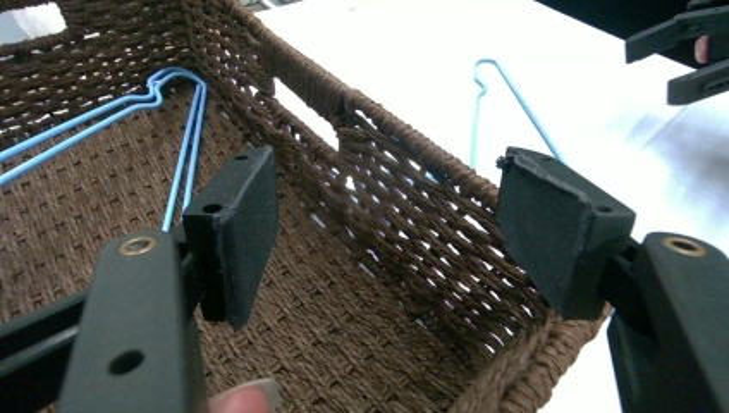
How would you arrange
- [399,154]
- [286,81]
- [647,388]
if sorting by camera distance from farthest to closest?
[286,81] > [399,154] > [647,388]

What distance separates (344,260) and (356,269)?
0.034ft

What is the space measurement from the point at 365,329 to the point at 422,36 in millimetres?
399

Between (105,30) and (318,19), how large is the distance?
10.21 inches

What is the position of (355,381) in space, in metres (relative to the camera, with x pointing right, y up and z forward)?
(-0.005, -0.098, 0.208)

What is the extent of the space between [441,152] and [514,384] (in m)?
0.097

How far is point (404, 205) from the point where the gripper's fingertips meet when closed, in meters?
0.094

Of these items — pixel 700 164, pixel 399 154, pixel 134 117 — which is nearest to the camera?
pixel 399 154

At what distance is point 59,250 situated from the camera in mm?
242

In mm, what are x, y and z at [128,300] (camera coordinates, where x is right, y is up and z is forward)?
(-39, -15, 61)

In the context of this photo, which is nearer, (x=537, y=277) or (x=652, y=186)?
(x=537, y=277)

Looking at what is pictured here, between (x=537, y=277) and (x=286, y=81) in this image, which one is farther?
(x=286, y=81)

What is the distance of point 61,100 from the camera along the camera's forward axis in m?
0.310

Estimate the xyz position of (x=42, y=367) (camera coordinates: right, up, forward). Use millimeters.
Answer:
(-54, -27, 62)

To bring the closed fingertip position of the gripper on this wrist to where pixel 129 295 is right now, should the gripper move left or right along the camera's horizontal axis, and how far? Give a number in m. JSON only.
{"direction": "left", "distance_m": 0.044}

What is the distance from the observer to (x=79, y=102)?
0.320 meters

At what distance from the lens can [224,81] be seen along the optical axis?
0.312 meters

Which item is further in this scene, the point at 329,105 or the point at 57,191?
the point at 57,191

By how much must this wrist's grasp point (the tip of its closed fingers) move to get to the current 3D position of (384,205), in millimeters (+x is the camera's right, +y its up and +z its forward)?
(6, -4, 105)

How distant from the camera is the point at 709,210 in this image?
1.070 ft

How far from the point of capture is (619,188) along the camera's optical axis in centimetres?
33.6

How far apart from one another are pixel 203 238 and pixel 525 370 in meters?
0.101

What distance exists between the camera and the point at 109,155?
11.70 inches

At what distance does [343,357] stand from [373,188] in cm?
9.9

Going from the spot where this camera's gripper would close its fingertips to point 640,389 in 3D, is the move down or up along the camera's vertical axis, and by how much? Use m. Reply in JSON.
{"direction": "down", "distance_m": 0.037}

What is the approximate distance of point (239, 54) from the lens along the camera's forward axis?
0.274 meters

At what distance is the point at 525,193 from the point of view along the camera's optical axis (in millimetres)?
99
